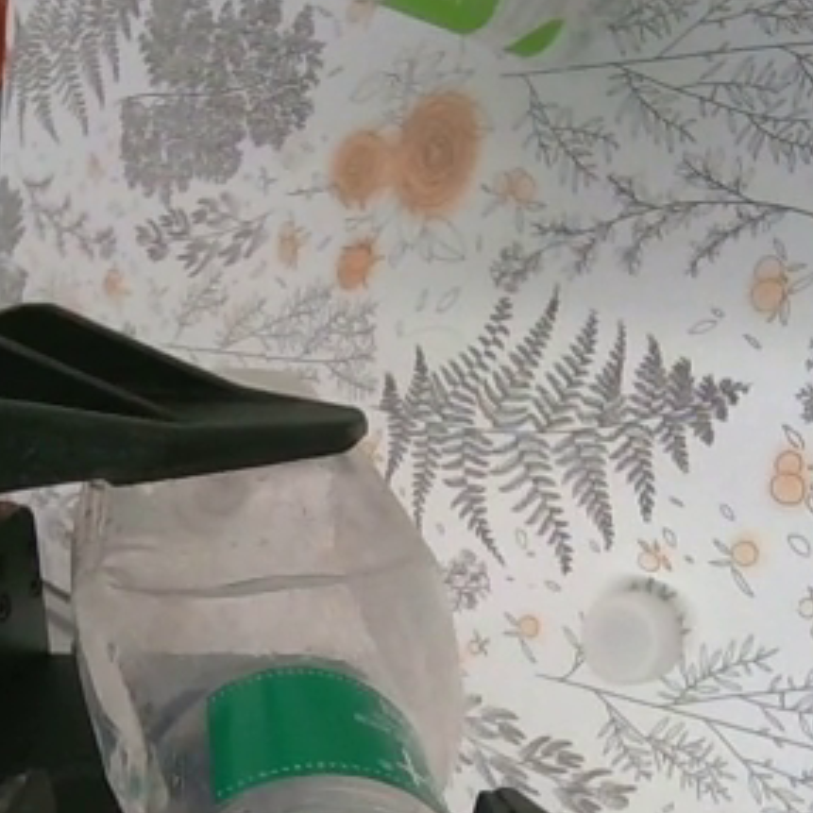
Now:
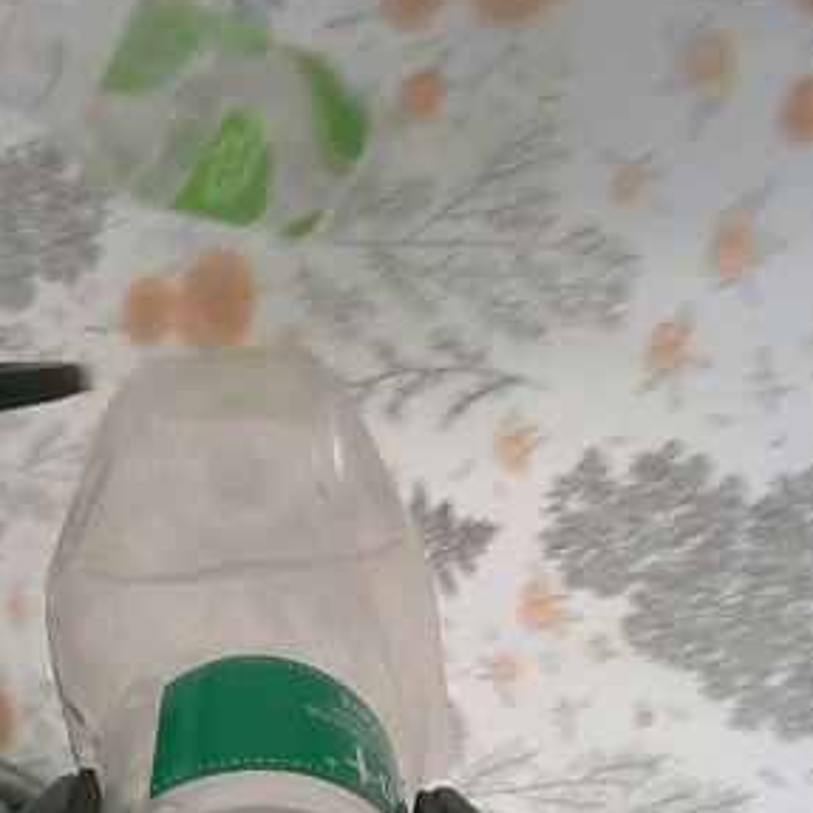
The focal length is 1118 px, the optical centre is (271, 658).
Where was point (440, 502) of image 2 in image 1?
[676, 362]
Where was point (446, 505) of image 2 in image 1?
[683, 364]
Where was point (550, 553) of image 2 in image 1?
[811, 414]
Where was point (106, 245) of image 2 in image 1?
[318, 98]
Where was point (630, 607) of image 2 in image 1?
out of view
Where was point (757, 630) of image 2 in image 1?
out of view
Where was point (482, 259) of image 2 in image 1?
[751, 67]
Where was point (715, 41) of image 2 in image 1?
out of view
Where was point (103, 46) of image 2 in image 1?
out of view
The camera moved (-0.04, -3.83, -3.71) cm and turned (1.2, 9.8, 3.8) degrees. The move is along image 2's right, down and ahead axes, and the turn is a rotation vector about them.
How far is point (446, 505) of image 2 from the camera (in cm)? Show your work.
Match in image 1: (683, 364)
Lens distortion: small
Without the rotation = (683, 364) rotated by (-1.2, -9.8, -3.8) degrees = (457, 382)
Disparity in y = 382 - 505 = -123 px
Pixels from centre = 382 - 658 = -276 px
Depth = (focal length × move down - pixels from centre × move ahead) / disparity = (1118 × (-3.83) - (-276) × (-3.71)) / (-123) = (-4281.94 - 1023.96) / (-123) = -5305.9 / (-123) = 43.1 cm
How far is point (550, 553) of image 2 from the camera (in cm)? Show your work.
Match in image 1: (811, 414)
Lens distortion: small
Without the rotation = (811, 414) rotated by (-1.2, -9.8, -3.8) degrees = (575, 426)
Disparity in y = 426 - 553 = -127 px
Pixels from centre = 426 - 658 = -232 px
Depth = (focal length × move down - pixels from centre × move ahead) / disparity = (1118 × (-3.83) - (-232) × (-3.71)) / (-127) = (-4281.94 - 860.72) / (-127) = -5142.66 / (-127) = 40.5 cm
